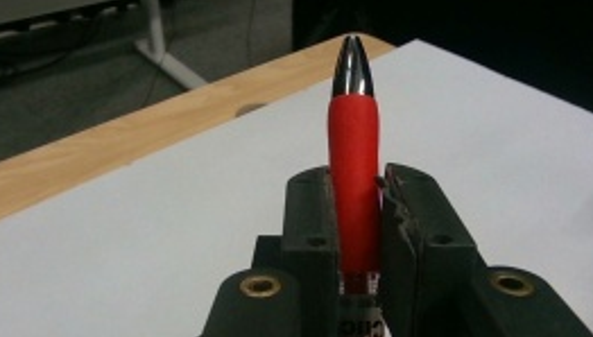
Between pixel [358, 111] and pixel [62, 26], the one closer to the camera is pixel [358, 111].
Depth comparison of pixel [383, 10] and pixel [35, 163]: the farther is pixel [383, 10].
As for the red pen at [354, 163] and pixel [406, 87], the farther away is pixel [406, 87].
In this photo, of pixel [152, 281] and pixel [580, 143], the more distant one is pixel [580, 143].
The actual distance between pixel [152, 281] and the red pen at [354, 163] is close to 24.6 centimetres.
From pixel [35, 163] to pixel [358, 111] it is 40.6 centimetres.
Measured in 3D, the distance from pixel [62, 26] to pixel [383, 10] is 145.9 centimetres.
